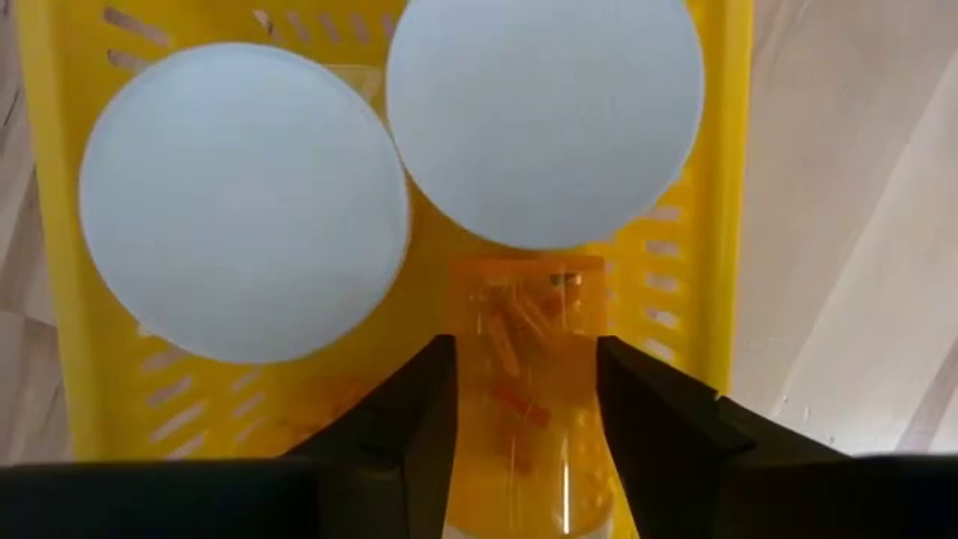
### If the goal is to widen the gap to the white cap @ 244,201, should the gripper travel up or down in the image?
down

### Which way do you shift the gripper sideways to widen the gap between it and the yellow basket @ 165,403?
right

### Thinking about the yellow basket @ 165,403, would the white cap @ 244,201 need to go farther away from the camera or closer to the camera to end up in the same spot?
farther

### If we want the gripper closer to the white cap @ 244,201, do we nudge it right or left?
left

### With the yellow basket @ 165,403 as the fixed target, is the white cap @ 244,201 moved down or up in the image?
down

